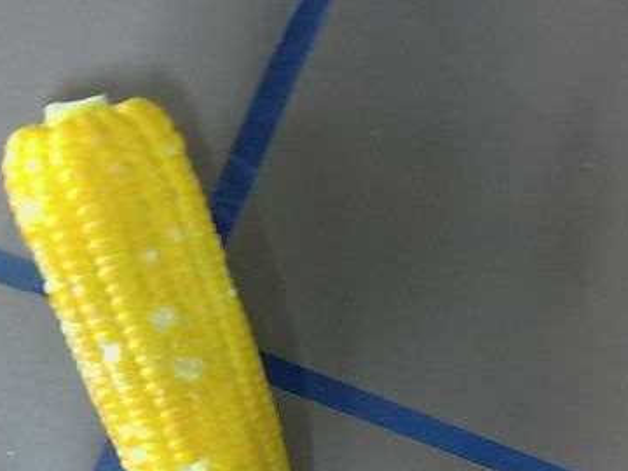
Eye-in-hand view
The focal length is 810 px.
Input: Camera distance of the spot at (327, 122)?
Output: 10.0 in.
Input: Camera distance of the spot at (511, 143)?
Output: 10.3 in.
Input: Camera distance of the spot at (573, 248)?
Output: 10.6 in.
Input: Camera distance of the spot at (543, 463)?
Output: 11.2 in.
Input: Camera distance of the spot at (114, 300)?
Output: 8.1 in.
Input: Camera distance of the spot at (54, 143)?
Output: 7.9 in.
